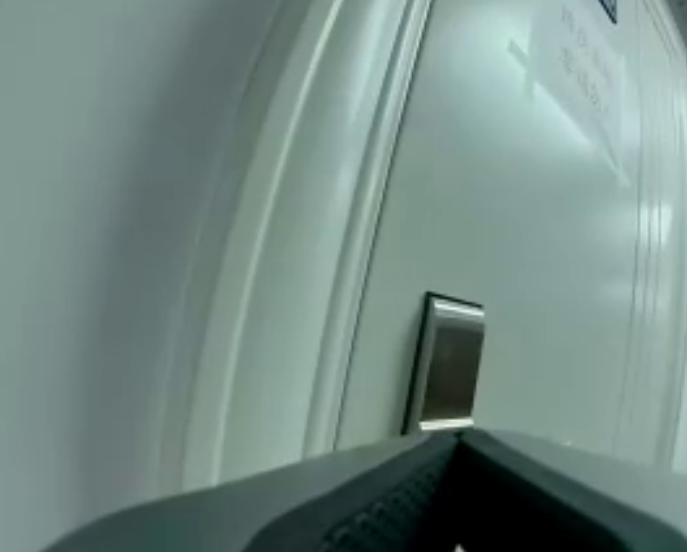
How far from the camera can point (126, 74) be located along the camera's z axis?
187mm

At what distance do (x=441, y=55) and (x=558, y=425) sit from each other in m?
0.458

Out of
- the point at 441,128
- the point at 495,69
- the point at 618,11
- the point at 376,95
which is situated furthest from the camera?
the point at 618,11

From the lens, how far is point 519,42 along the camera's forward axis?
14.46 inches

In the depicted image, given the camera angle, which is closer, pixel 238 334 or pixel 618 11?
pixel 238 334

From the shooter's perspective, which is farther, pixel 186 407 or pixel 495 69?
pixel 495 69

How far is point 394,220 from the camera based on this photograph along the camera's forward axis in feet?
0.960

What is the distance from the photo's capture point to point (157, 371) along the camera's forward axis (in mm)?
207

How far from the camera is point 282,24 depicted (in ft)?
0.717

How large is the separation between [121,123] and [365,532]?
8.26 inches

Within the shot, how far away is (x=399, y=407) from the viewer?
30.5 centimetres

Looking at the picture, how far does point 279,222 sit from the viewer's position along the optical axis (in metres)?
0.223

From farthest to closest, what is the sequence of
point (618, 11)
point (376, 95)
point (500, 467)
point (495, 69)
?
point (618, 11) > point (495, 69) > point (376, 95) > point (500, 467)

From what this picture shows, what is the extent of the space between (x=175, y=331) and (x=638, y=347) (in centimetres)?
74.5

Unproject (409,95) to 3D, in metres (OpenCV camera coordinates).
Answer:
(0.049, -0.146, 0.292)

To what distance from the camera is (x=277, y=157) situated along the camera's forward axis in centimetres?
21.0

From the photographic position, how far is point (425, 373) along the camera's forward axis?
1.000ft

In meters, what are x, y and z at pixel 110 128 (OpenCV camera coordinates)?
(-0.122, -0.071, 0.188)

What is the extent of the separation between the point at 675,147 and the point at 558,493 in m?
1.114

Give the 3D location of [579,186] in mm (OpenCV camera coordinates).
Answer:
(310, -117, 449)

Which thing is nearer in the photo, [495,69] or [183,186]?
[183,186]

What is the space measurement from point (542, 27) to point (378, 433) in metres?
0.499

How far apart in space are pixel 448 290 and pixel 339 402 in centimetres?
13.1
